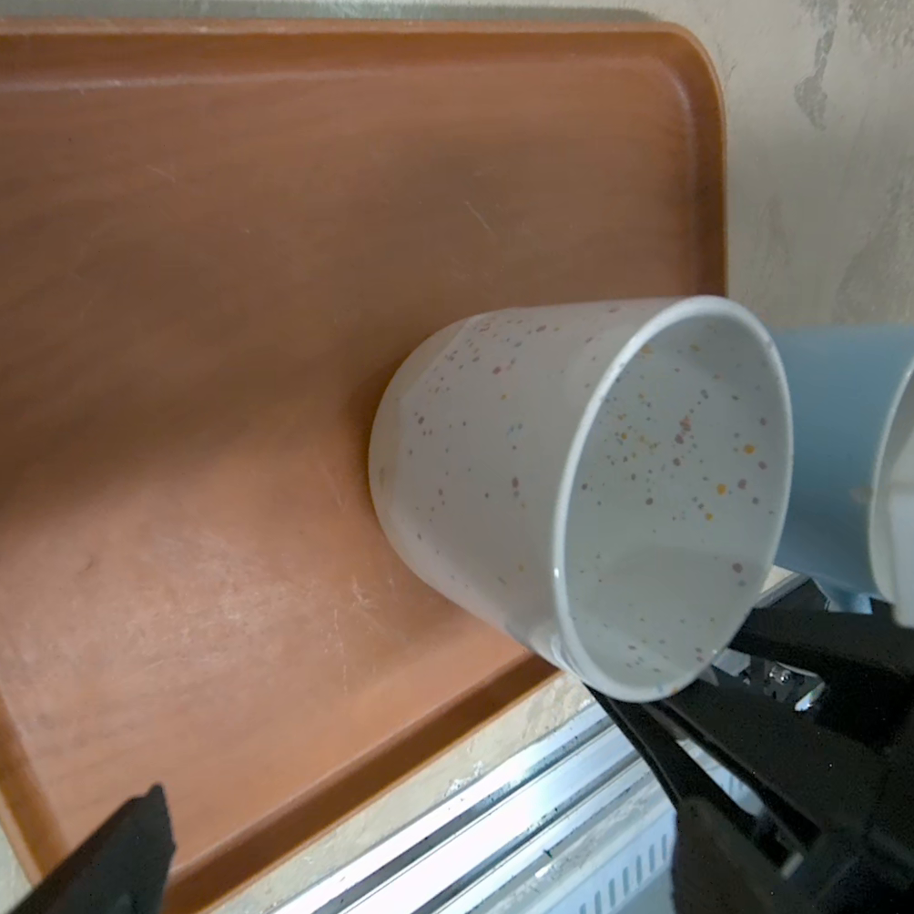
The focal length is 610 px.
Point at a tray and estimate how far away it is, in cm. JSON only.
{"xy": [97, 253], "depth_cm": 15.2}
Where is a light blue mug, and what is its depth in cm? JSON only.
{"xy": [868, 375], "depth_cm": 18.1}
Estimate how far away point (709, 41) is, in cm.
26.0
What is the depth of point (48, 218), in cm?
14.5
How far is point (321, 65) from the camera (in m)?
0.171
